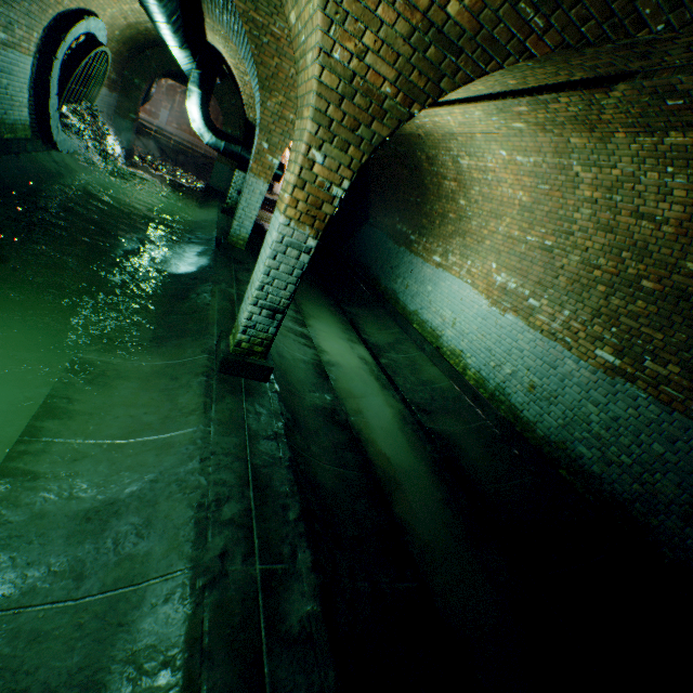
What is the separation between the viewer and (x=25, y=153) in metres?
7.84

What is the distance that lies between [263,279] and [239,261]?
193 inches

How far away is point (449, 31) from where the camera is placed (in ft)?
8.40

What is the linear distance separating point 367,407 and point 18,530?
4409 millimetres

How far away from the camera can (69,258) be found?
5.67m

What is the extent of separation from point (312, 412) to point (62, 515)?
2.77 metres

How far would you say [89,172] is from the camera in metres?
10.0

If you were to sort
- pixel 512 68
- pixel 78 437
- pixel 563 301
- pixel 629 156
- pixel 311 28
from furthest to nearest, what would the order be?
pixel 563 301
pixel 629 156
pixel 512 68
pixel 78 437
pixel 311 28

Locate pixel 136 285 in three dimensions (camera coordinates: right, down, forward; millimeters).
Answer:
(-3397, -992, 5617)

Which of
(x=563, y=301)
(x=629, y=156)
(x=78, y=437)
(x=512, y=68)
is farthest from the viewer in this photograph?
(x=563, y=301)

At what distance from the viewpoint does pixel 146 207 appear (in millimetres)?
10297

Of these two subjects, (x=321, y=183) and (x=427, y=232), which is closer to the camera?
(x=321, y=183)

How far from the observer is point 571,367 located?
18.2 ft

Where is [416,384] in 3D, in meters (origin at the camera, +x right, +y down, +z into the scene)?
(1.47, 0.81, 7.29)

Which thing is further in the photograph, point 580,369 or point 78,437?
point 580,369

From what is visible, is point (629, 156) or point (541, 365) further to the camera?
point (541, 365)

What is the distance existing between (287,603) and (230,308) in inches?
173

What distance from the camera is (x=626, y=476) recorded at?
460 cm

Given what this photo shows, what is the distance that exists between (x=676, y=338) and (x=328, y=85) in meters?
5.08

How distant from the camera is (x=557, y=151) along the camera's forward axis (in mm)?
5148

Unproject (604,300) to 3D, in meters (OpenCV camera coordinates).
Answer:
(3.93, -0.70, 5.28)

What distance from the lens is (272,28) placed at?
5.63 meters

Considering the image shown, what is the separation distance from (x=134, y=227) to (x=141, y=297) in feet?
13.5
